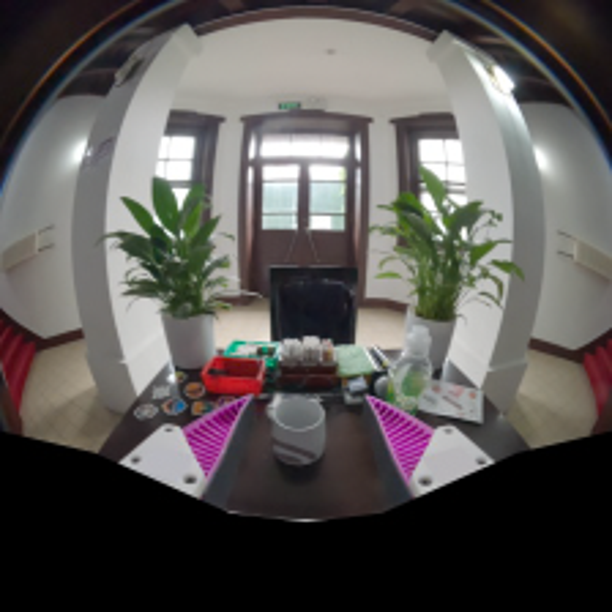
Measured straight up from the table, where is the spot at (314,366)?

Approximately 3.4 cm.

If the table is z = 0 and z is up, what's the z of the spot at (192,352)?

Approximately 4.8 cm.

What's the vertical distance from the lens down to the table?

Approximately 36.1 cm.

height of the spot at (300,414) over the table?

Approximately 5.9 cm.

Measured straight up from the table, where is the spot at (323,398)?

Approximately 0.0 cm.

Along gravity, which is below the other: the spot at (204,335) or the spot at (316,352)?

The spot at (316,352).

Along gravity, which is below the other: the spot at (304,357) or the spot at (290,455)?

The spot at (290,455).

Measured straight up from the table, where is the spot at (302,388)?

Approximately 0.0 cm.

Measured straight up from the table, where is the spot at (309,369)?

Approximately 2.8 cm.

